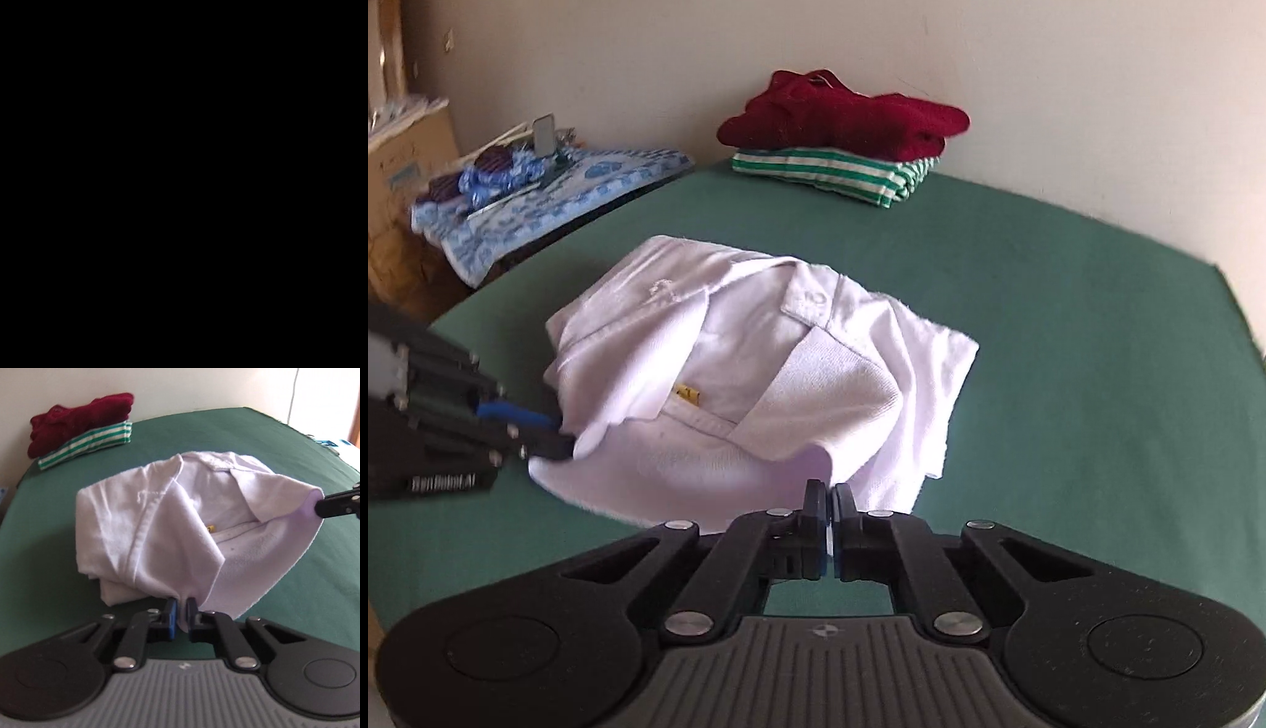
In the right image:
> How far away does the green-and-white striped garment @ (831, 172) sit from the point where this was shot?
about 55.1 centimetres
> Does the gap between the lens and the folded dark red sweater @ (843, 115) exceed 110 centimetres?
no
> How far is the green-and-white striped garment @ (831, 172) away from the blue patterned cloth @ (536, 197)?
about 53.2 centimetres
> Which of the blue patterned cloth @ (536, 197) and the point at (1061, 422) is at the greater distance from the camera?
the blue patterned cloth @ (536, 197)
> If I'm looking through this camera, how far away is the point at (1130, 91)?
about 45.0 centimetres
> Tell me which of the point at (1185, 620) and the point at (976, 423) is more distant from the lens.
the point at (976, 423)
